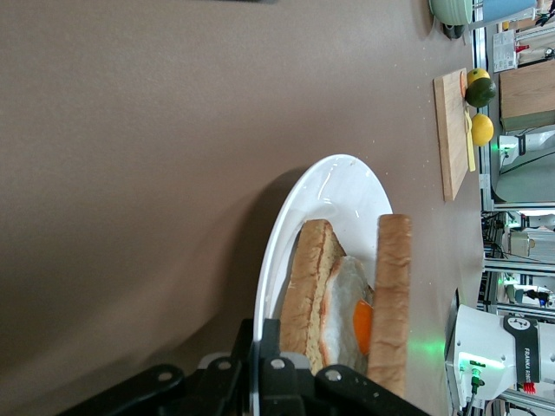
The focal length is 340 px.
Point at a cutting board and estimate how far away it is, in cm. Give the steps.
Pixel: (449, 103)
Opposite edges: (449, 74), (452, 200)
Size in the image = sqrt((452 - 449)^2 + (200 - 74)^2) = 126 px
Physical size ≈ 25.2 cm
Depth = focal length * physical size / size in the image = 340 * 25.2 / 126 = 68.0 cm
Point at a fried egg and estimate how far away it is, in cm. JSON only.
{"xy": [345, 320], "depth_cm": 19.6}
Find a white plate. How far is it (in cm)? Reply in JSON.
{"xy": [340, 191], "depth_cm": 23.3}
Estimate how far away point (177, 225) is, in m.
0.15
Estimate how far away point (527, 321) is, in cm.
67.6
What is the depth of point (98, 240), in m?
0.12
